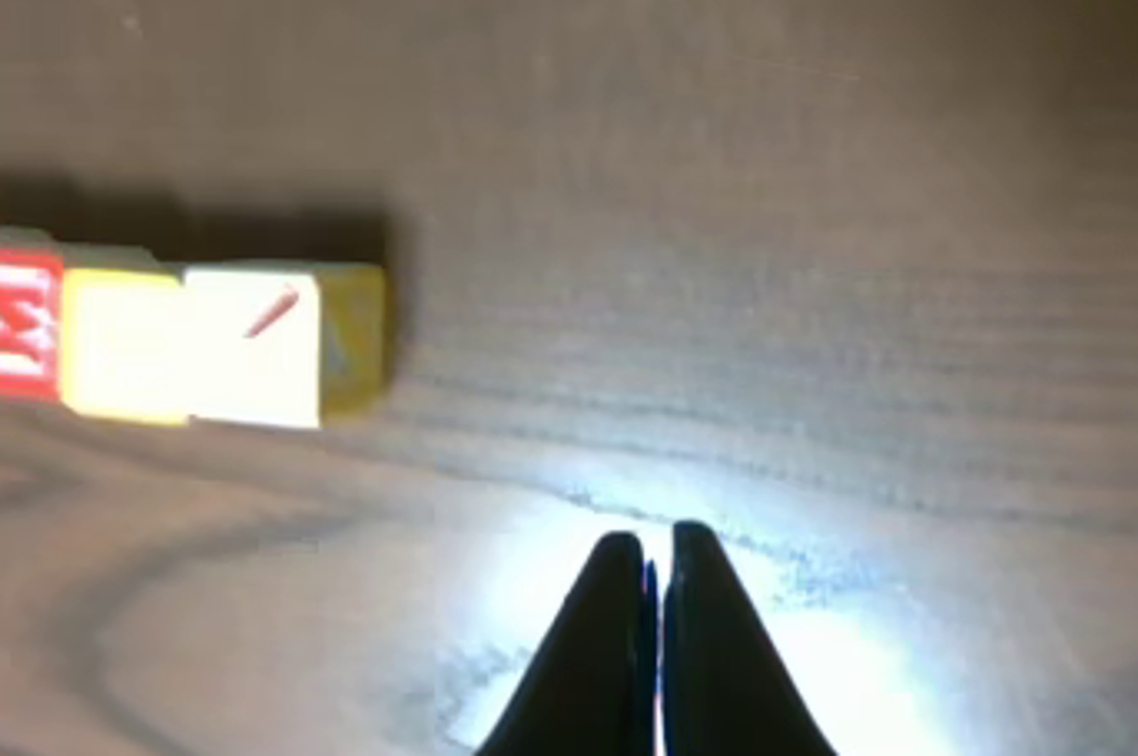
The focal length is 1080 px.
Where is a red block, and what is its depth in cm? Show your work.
Location: (8, 280)
Edges: (4, 391), (8, 249)
Apparent span = sqrt((8 - 4)**2 + (391 - 249)**2) = 142 px
True span ~ 3.1 cm
Distance = focal length * true span / apparent span = 1080 * 3.1 / 142 = 23.6 cm
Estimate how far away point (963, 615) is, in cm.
21.2
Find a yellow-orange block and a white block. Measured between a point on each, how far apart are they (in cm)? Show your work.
Yellow-orange block: at (127, 366), depth ~ 22.4 cm
White block: at (253, 339), depth ~ 21.8 cm
Offset across the image ~ 3.0 cm
Depth offset = 22.4 - 21.8 = 0.6 cm
Distance = sqrt(offset across the image**2 + depth offset**2) = sqrt(3.0**2 + 0.6**2) = 3.1 cm
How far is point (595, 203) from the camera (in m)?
0.23
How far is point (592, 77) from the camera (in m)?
0.23
